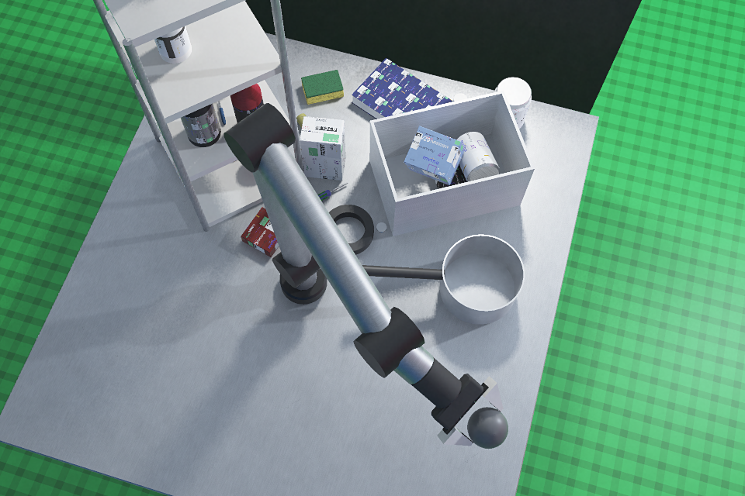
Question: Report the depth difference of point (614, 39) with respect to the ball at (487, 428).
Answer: The range offset of point (614, 39) beyond the ball at (487, 428) is 2.2 ft.

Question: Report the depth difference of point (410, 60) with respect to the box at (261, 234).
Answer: The range offset of point (410, 60) beyond the box at (261, 234) is 1.7 ft.

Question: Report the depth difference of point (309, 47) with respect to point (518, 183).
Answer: The range offset of point (309, 47) beyond point (518, 183) is 0.9 ft.

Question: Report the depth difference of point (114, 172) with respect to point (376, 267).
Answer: The range offset of point (114, 172) beyond point (376, 267) is 3.0 ft.

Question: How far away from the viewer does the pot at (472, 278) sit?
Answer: The camera is separated from the pot at (472, 278) by 5.8 ft.

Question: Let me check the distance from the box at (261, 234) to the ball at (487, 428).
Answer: The distance separating the box at (261, 234) and the ball at (487, 428) is roughly 2.4 ft.

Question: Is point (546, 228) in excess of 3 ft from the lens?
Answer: yes

